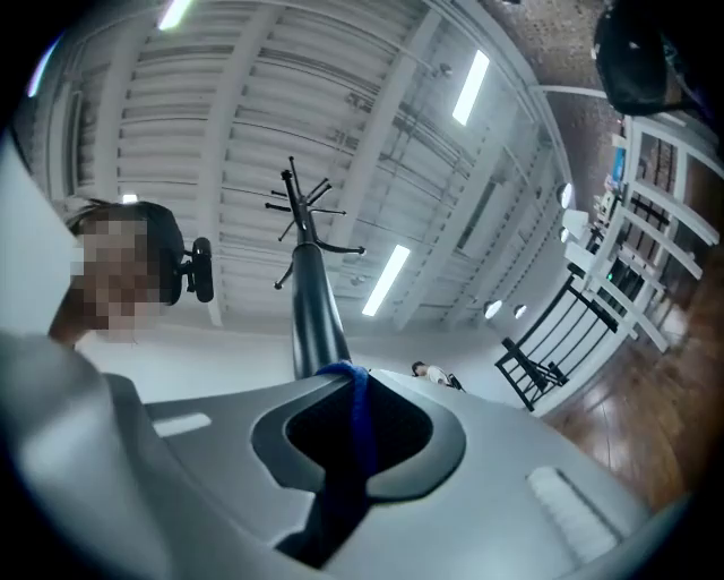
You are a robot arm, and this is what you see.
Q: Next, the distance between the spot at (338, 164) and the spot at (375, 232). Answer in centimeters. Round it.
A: It's about 107cm.
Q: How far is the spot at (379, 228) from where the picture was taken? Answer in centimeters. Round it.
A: I'd say 247cm.
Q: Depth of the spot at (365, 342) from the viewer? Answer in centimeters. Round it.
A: I'd estimate 329cm.
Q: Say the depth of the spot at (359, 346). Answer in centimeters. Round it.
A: 315cm.
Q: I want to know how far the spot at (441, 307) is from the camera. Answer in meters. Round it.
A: Close to 4.35m.
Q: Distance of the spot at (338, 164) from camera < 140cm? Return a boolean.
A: False
